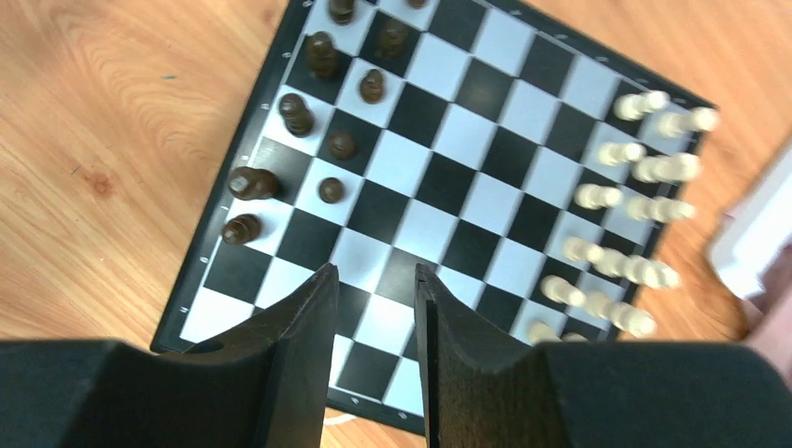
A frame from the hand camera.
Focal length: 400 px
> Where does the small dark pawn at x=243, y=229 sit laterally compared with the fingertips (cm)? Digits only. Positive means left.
6.9
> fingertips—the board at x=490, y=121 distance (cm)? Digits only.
14.6
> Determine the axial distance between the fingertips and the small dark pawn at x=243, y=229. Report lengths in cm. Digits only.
4.5
